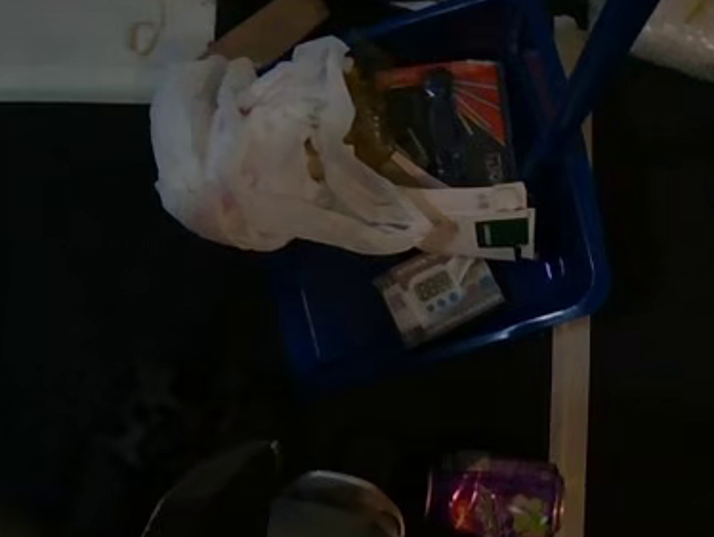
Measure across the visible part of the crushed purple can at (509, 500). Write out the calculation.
Actual span ≈ 10.4 cm
Edge pixels: (428, 488), (560, 508)
Span in the image = √((560 − 428)² + (508 − 488)²) = 134 px
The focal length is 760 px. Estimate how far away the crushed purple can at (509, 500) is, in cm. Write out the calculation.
Depth = focal length × actual span ÷ span in the image = 760 × 10.4 ÷ 134 = 59.0 cm
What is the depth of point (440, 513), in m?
0.59
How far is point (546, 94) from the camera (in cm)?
56.4
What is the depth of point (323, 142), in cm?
53.1
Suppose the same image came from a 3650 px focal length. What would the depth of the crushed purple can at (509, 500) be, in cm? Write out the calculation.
Depth = focal length × actual span ÷ span in the image = 3650 × 10.4 ÷ 134 = 283.3 cm
